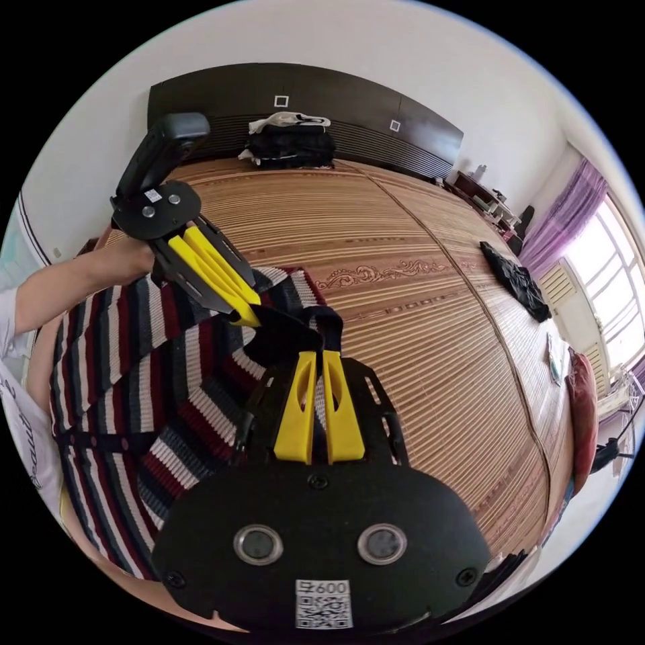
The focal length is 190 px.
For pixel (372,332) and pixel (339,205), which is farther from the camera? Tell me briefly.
Pixel (339,205) is the farther one.
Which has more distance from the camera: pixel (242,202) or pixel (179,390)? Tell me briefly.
Looks like pixel (242,202).
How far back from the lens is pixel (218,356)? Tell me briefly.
It's about 27.4 centimetres away.
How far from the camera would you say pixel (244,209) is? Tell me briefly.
I'd say 46.8 centimetres.
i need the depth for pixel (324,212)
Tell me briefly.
Approximately 51.0 centimetres.
